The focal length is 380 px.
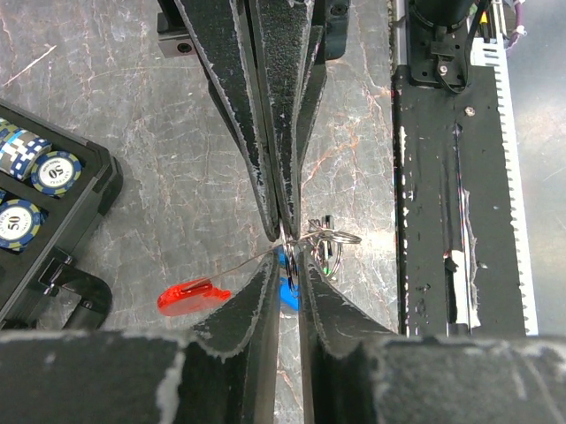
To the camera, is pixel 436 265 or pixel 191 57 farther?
pixel 191 57

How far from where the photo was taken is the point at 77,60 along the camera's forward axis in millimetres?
413

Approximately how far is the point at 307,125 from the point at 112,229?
0.904 feet

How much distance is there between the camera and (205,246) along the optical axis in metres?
0.36

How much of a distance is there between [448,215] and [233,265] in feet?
0.72

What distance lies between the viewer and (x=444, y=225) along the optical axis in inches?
14.87

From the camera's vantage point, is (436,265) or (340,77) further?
(340,77)

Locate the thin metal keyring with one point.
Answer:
[336, 238]

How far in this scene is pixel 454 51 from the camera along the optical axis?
16.65 inches

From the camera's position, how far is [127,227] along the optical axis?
1.199 feet

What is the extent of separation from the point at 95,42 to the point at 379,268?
15.15 inches

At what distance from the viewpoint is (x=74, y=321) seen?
31.8 cm

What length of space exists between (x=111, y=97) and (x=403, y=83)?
31.4 centimetres

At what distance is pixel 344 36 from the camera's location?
16.2 cm

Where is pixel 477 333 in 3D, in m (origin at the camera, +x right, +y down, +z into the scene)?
(0.181, 0.113, 0.349)

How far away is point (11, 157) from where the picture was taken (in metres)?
0.31

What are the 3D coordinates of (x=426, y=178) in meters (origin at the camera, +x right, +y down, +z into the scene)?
(0.149, -0.034, 0.391)
